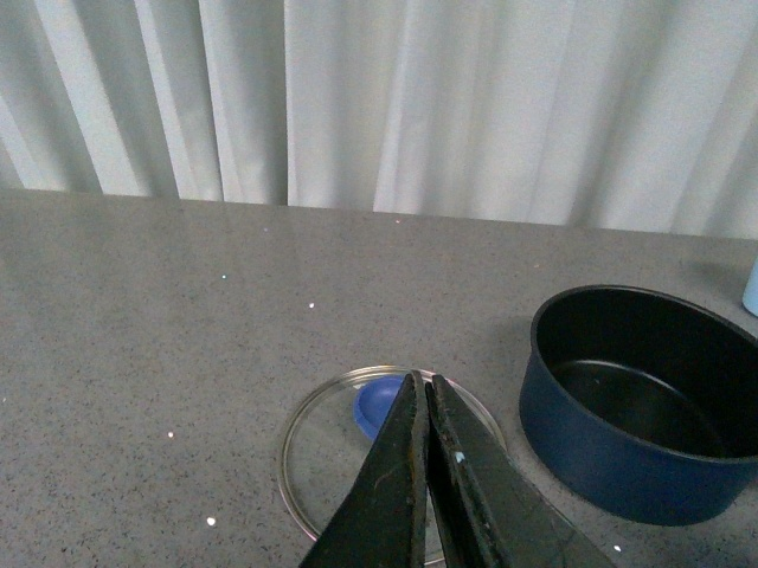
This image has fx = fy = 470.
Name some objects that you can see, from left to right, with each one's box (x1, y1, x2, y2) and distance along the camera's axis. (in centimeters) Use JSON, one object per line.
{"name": "white curtain", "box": [0, 0, 758, 238], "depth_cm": 59.3}
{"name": "silver metal lid", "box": [277, 366, 506, 566], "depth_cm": 35.5}
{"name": "dark blue pot", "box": [520, 286, 758, 525], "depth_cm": 39.7}
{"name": "blue plastic cup", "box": [743, 259, 758, 316], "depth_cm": 50.8}

